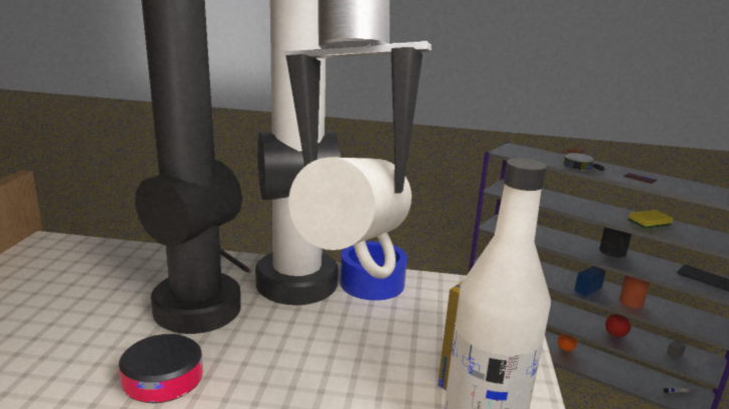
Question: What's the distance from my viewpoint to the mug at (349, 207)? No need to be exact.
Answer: 18 inches

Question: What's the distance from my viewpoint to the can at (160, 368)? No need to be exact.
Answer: 24 inches

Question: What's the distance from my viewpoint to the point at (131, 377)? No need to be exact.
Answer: 24 inches

